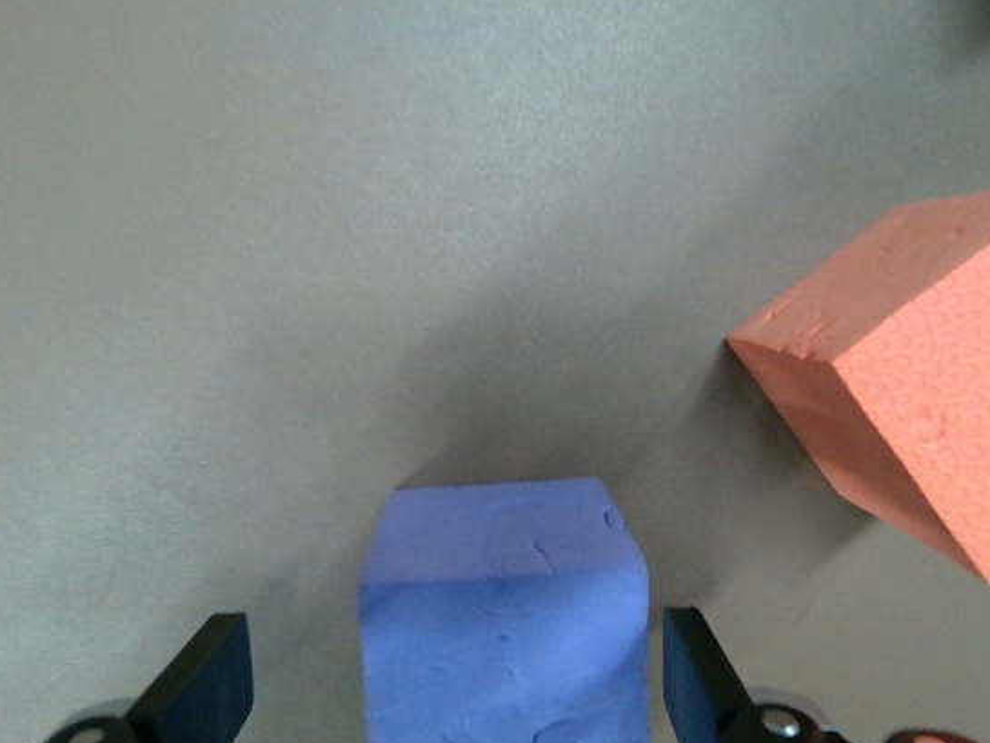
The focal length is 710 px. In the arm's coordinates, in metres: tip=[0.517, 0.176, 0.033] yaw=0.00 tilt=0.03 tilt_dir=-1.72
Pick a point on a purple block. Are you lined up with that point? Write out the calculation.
Purple block: pixel (505, 642)
Where the gripper would land: (459, 618)
Offset right in the picture ≈ 0.011 m
Offset up in the picture ≈ 0.005 m (measured in the arm's xy plane; from this camera angle, the point appears below the landing spot)
Picture right, in the arm's axes = (cos(yaw), sin(yaw)) = (cos(0.00), sin(0.00)) = (1.000, 0.000)
Picture up, in the arm's axes = (-sin(yaw), cos(yaw)) = (0.000, 1.000)
Move = offset right * picture right + offset up * picture up = 0.011 * (1.000, 0.000) + 0.005 * (0.000, 1.000) = (0.011, 0.005) m
Goal = tip + move = (0.517, 0.176) + (0.011, 0.005) = (0.528, 0.181) m
Length of the move = sqrt(0.011^2 + 0.005^2) = 0.012 m
Lined up (within 0.02 m)? 0.012 < 0.02, so yes
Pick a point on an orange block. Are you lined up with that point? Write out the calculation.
Orange block: pixel (940, 395)
Where the gripper would land: (459, 618)
Offset right in the picture ≈ 0.097 m
Offset up in the picture ≈ 0.055 m
Picture right, in the arm's axes = (cos(yaw), sin(yaw)) = (cos(0.00), sin(0.00)) = (1.000, 0.000)
Picture up, in the arm's axes = (-sin(yaw), cos(yaw)) = (0.000, 1.000)
Move = offset right * picture right + offset up * picture up = 0.097 * (1.000, 0.000) + 0.055 * (0.000, 1.000) = (0.097, 0.055) m
Goal = tip + move = (0.517, 0.176) + (0.097, 0.055) = (0.614, 0.231) m
Length of the move = sqrt(0.097^2 + 0.055^2) = 0.112 m
Lined up (within 0.02 m)? 0.112 >= 0.02, so no
